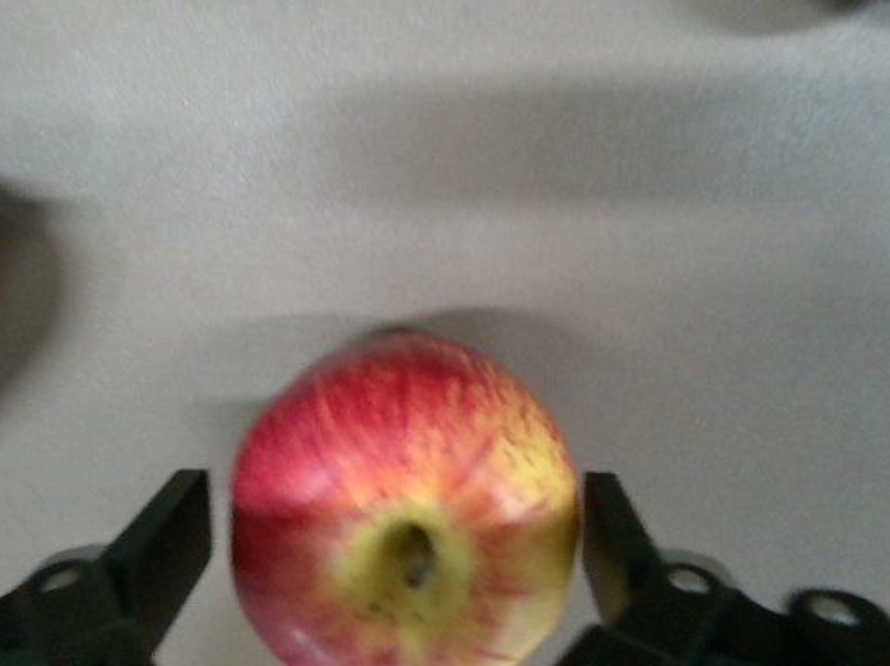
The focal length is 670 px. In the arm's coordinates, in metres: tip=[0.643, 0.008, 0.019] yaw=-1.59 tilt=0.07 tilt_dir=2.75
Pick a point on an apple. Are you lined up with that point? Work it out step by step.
Apple: pixel (407, 515)
Where the gripper would land: (395, 512)
Error right in the picture ≈ 0.007 m
Error up in the picture ≈ 0.022 m
Picture right, in the arm's axes = (cos(yaw), sin(yaw)) = (cos(-1.59), sin(-1.59)) = (-0.019, -1.000)
Picture up, in the arm's axes = (-sin(yaw), cos(yaw)) = (1.000, -0.019)
Move = error right × picture right + error up × picture up = 0.007 × (-0.019, -1.000) + 0.022 × (1.000, -0.019) = (0.022, -0.007) m
Target = tip + move = (0.643, 0.008) + (0.022, -0.007) = (0.665, 0.001) m
Length of the move = √(0.022² + (-0.007)²) = 0.023 m
Lined up (within 0.02 m)? 0.023 ≥ 0.02, so no
